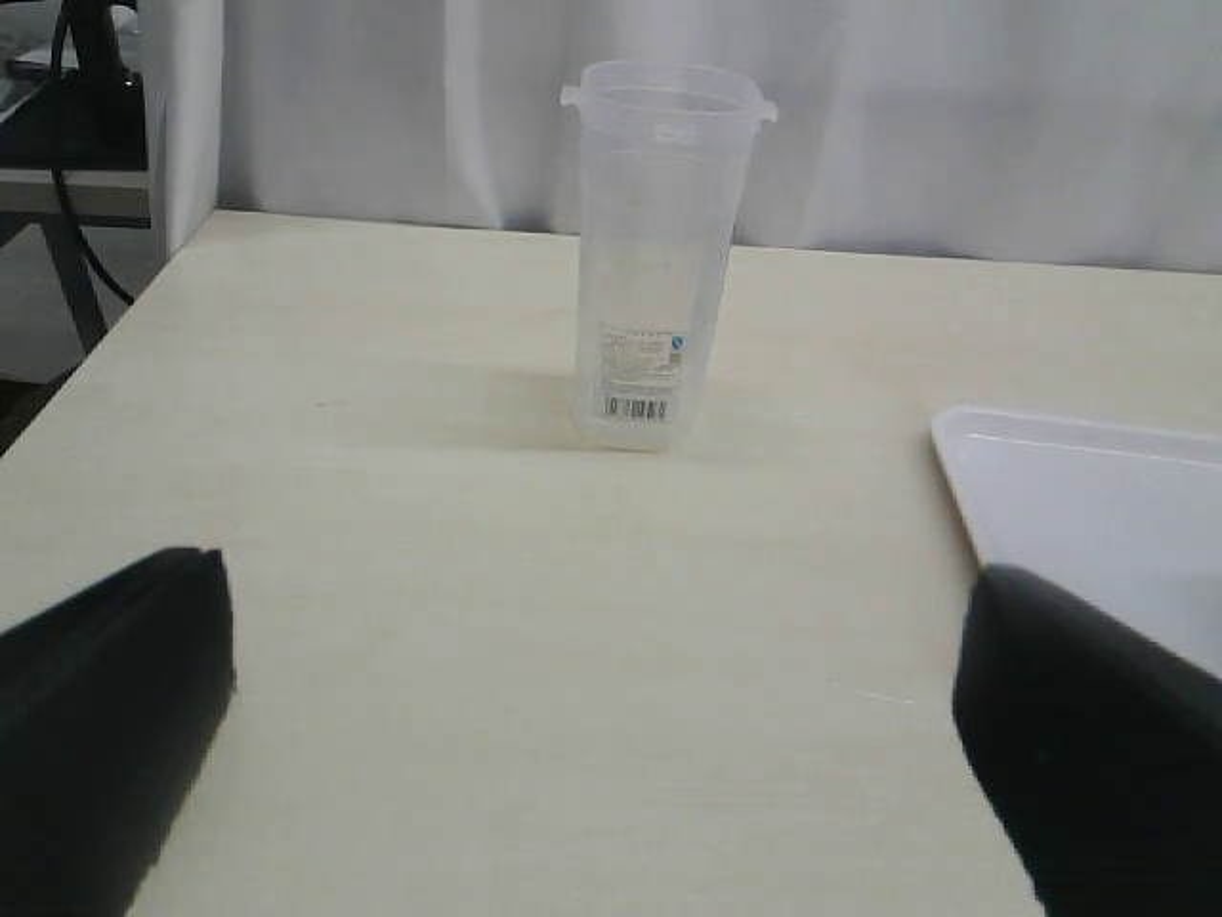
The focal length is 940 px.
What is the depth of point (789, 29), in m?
0.605
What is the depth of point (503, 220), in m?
0.674
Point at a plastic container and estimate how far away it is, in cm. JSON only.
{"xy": [669, 132], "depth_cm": 37.2}
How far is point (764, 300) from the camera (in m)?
0.613
